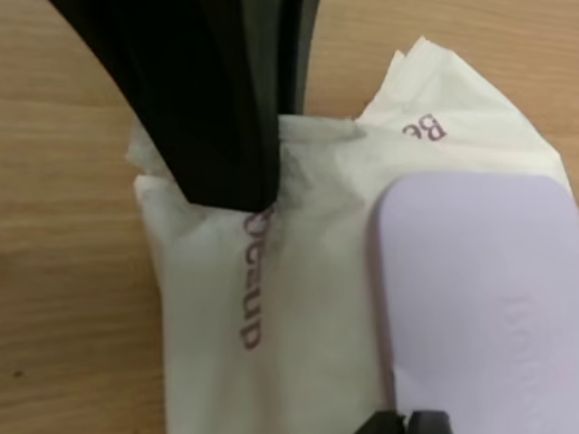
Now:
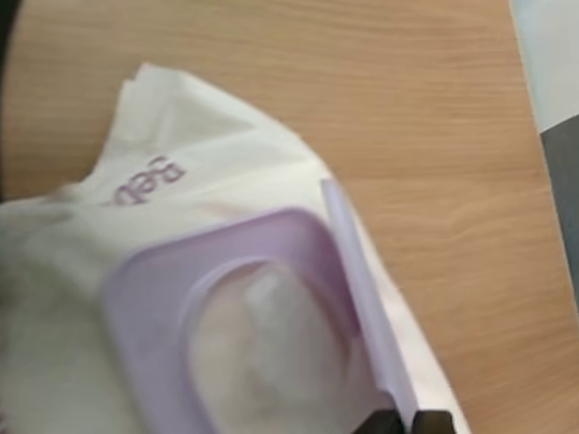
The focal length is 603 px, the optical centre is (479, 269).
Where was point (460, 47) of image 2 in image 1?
out of view
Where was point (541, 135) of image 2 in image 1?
out of view
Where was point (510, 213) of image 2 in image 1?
out of view
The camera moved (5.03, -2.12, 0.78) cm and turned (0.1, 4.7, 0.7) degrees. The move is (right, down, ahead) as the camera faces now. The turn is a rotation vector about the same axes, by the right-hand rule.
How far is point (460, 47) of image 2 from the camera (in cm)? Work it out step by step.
Match in image 1: out of view, so can't triangulate
Estimated depth ≈ 32.5 cm
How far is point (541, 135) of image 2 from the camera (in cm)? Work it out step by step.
Match in image 1: out of view, so can't triangulate
Estimated depth ≈ 35.7 cm
